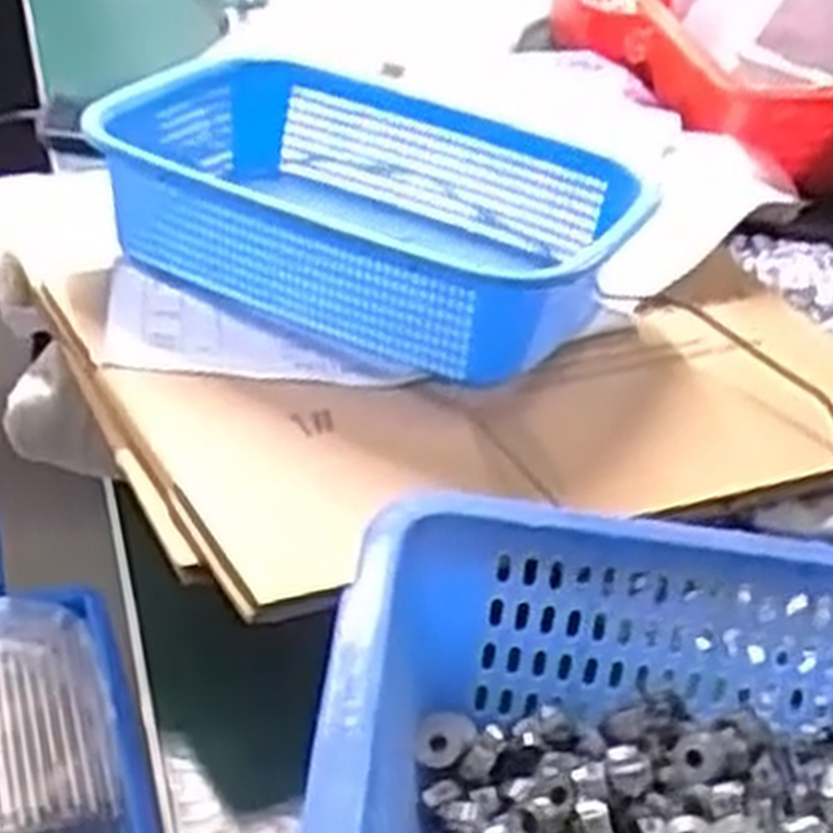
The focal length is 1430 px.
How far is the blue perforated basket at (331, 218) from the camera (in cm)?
81.0
